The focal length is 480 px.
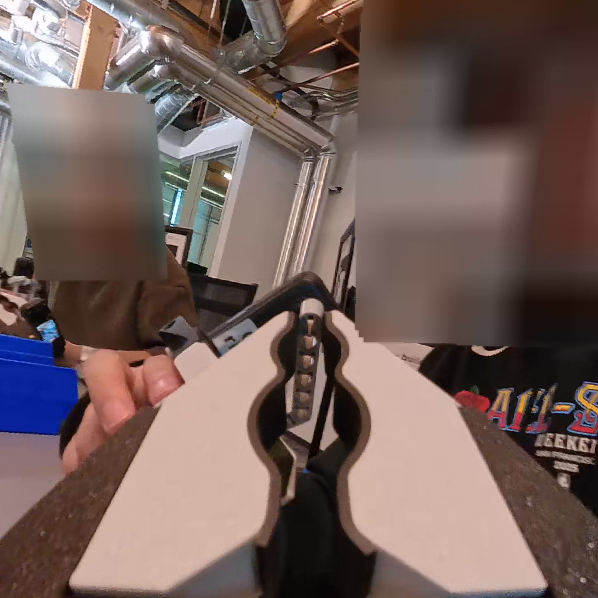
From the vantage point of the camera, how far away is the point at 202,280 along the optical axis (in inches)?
61.22

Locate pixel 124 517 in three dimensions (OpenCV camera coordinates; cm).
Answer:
(-2.7, 3.4, 7.0)

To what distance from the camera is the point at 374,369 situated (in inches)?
4.20

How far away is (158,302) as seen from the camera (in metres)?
1.010

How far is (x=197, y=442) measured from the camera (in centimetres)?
8.5

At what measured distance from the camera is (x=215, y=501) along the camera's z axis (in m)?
0.073

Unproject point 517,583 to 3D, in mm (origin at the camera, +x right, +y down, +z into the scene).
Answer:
(30, 39, 59)

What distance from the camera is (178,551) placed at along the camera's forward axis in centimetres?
6.5

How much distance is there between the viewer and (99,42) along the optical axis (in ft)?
12.505

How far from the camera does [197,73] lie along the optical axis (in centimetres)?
360.0

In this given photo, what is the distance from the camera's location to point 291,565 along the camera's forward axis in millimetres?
359

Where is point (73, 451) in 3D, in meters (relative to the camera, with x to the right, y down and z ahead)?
(-0.117, 0.081, 0.242)
